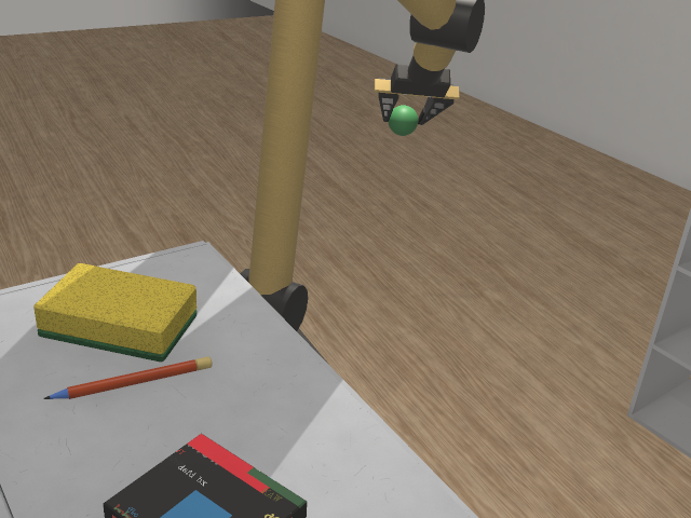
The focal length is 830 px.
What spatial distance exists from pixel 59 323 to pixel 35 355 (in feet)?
0.09

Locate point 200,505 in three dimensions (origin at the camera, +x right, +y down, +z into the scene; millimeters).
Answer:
(-67, 114, 387)

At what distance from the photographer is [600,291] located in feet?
9.14

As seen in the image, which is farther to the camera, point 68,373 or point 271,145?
point 271,145

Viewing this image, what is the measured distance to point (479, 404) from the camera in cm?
224.9

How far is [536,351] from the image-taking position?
2473 millimetres

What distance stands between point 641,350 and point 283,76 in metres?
2.00

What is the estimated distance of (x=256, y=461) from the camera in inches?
20.52

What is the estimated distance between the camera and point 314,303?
2.62m

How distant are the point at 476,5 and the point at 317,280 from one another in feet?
6.07

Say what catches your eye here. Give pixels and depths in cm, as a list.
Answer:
- pen (132, 379): 57.1 cm
- sponge (117, 312): 60.0 cm
- ball (403, 120): 116.0 cm

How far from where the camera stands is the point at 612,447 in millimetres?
2136

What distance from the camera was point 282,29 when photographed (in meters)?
0.80

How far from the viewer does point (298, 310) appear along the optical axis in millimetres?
935

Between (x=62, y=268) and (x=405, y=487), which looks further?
(x=62, y=268)

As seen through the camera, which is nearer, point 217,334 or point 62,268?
point 217,334

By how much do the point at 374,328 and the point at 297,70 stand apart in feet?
5.76

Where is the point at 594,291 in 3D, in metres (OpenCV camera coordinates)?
(0.829, 0.110, 2.783)
